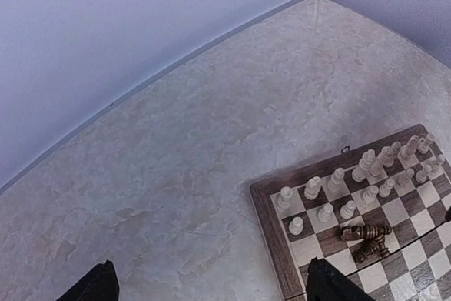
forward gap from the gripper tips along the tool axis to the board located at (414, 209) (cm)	13.6
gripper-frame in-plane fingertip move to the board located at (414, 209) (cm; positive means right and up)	(25.5, -10.0)
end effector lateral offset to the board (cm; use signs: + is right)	25.5
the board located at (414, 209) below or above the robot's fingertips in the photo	above
